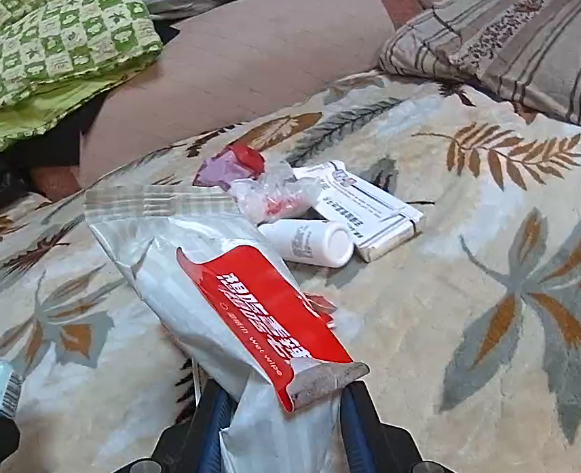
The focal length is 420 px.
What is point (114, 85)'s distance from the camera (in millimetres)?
619

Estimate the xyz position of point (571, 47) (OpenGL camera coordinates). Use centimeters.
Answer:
(34.0, 24.1, -38.7)

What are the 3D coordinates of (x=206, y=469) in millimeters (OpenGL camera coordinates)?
(-18, -50, -78)

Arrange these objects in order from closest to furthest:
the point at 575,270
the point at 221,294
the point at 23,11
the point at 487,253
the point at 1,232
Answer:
the point at 221,294 → the point at 575,270 → the point at 487,253 → the point at 1,232 → the point at 23,11

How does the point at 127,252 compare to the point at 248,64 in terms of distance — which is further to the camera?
the point at 248,64

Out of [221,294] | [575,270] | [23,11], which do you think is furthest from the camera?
[23,11]

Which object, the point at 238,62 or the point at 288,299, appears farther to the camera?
the point at 238,62

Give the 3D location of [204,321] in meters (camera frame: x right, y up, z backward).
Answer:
(-0.023, -0.022, -0.106)

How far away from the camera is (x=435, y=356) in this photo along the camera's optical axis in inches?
7.50

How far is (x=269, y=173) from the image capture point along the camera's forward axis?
331 mm

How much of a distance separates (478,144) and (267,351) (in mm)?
341

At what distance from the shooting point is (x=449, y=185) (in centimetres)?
32.0

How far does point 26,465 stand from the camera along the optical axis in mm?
183

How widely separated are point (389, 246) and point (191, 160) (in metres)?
0.344

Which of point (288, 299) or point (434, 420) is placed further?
point (434, 420)

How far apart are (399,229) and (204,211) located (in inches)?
6.78

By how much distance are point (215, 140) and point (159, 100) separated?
0.477ft

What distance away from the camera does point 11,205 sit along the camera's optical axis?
0.601 metres

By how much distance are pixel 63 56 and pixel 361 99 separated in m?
0.481

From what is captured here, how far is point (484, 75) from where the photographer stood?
47.0 cm

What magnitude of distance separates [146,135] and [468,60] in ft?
1.654

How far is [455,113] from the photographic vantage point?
1.398 feet

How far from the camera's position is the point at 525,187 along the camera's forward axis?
0.957ft
